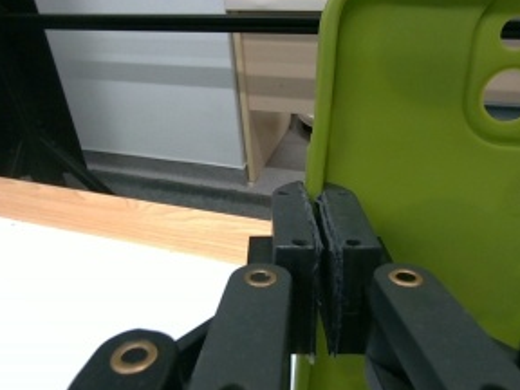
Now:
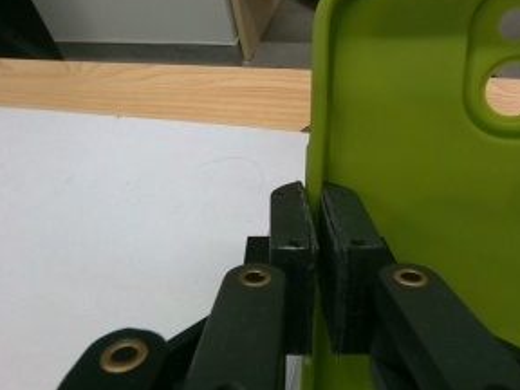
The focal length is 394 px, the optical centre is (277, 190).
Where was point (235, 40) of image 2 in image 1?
[243, 165]
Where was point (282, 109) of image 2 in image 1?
hidden
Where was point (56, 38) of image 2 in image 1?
[84, 147]
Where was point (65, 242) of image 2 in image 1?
hidden
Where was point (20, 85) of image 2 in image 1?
[92, 214]
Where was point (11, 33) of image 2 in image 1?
[52, 142]
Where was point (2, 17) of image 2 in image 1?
[48, 129]
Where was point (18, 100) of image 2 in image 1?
[90, 226]
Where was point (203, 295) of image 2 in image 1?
hidden
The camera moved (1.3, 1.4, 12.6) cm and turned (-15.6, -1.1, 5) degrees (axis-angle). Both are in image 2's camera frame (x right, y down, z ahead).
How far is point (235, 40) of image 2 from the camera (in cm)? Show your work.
In image 1: (243, 165)
Lens distortion: small
With the camera's turn undone = (243, 165) rotated by (15.6, 1.1, -5) degrees = (242, 56)
Parallax in y = 56 - 40 = 16 px
Pixels from centre = 56 - 190 = -134 px
Depth = (focal length * move down - pixels from centre * move ahead) / parallax = (394 * 1.4 - (-134) * 12.6) / 16 = (551.6 - (-1688.4)) / 16 = 2240 / 16 = 140.0 cm
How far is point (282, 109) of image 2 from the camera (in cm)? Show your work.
In image 1: hidden, so can't triangulate
Estimated depth: about 29.2 cm
